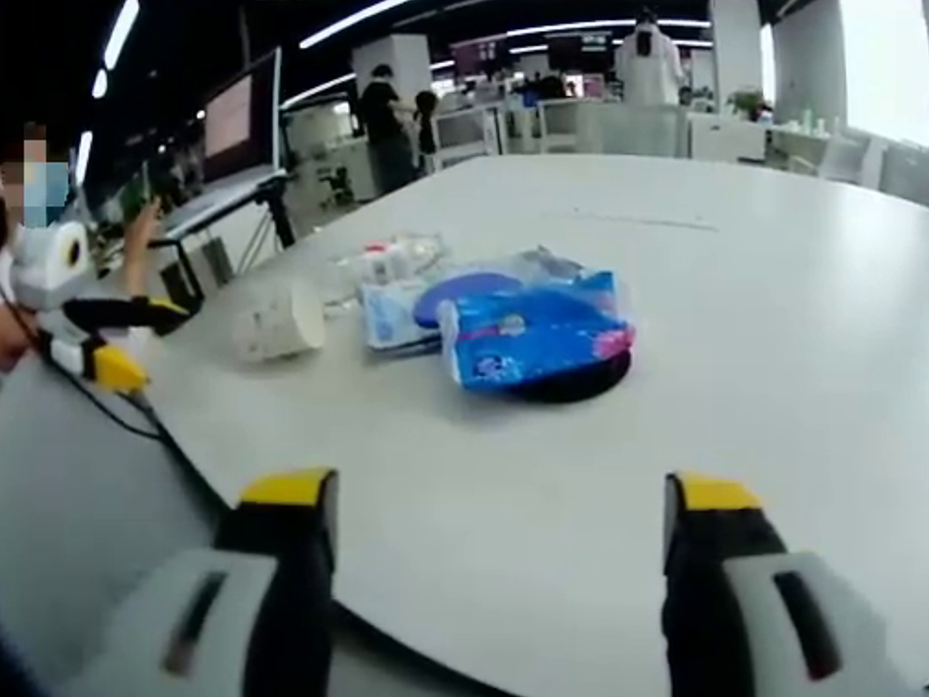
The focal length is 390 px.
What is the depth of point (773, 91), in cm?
403.3
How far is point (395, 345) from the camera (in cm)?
32.4
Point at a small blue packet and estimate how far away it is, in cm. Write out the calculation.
Position in the image: (504, 340)
Endpoints: (442, 350), (620, 317)
Size in the image = √((620 - 442)² + (350 - 317)²) = 181 px
Physical size ≈ 13.4 cm
Distance = focal length × physical size / size in the image = 390 × 13.4 / 181 = 28.9 cm
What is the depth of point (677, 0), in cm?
379.9
